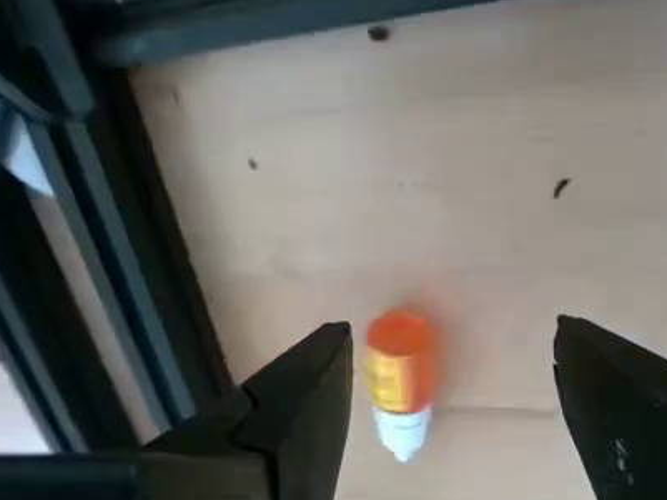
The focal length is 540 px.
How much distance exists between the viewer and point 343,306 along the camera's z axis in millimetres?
159

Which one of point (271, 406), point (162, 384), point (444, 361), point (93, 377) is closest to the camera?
point (271, 406)

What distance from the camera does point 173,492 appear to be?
0.139 feet

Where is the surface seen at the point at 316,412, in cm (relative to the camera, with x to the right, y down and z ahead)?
(-0.2, 2.3, 7.9)

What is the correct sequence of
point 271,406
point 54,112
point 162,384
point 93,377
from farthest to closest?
point 93,377 → point 162,384 → point 54,112 → point 271,406

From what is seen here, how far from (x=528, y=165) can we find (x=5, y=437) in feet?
0.780

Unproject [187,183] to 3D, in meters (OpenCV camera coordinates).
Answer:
(-0.040, -0.019, 0.156)

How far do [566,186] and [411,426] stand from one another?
8.0 cm

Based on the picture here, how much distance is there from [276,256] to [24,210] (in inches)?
3.06

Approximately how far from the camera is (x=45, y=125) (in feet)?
0.449

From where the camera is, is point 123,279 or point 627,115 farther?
point 123,279

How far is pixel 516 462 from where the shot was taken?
0.164m

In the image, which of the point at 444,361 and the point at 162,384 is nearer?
the point at 444,361

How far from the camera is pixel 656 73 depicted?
0.101 meters

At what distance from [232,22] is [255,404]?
0.078 metres

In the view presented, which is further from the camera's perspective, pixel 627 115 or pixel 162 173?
pixel 162 173

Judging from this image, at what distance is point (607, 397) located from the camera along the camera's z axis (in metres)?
0.078

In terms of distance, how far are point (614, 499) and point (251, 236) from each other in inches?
4.40

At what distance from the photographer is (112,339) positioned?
0.192 m

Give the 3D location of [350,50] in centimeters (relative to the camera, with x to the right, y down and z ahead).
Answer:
(0.4, -4.6, 12.3)

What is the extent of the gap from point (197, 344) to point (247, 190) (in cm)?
5.2

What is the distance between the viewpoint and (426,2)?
10.0cm

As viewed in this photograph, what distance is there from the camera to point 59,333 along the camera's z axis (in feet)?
0.616
